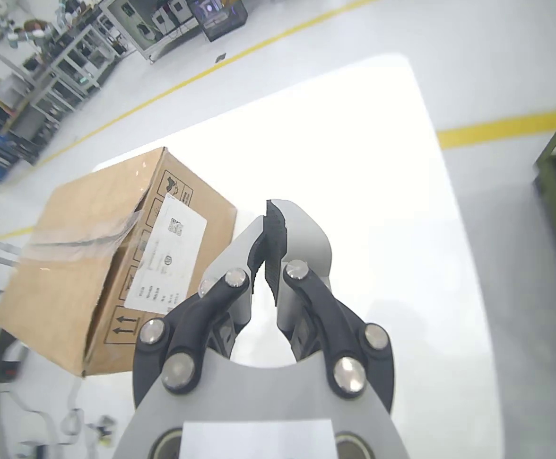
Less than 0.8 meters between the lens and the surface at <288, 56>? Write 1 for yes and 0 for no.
0
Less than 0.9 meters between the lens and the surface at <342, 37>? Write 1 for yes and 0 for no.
0
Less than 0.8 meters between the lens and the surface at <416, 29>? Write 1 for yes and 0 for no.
0
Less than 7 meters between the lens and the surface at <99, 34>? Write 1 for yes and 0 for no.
1
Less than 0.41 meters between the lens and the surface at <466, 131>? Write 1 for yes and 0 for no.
0
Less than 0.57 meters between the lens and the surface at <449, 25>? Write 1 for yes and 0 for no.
0
